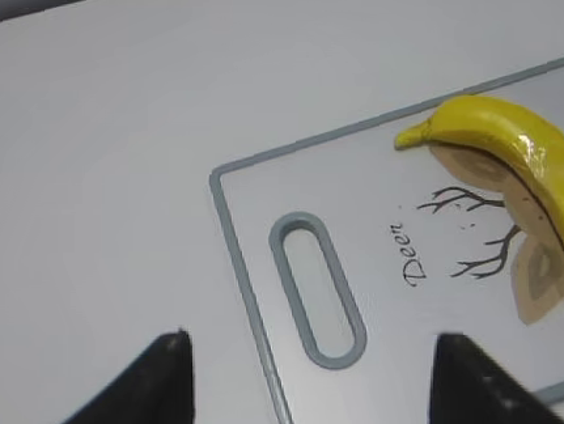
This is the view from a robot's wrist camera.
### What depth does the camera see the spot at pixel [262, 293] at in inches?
16.8 inches

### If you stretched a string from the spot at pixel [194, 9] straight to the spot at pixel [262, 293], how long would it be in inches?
11.0 inches

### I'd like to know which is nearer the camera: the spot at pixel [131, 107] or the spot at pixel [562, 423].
the spot at pixel [562, 423]

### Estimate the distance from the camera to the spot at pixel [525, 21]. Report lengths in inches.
20.1 inches

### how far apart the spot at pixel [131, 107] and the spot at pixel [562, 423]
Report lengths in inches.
19.0 inches

